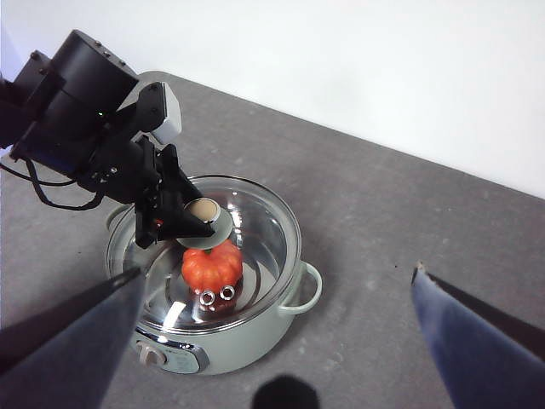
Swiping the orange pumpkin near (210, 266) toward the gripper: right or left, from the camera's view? right
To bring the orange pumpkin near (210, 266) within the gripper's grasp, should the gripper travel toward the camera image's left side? yes
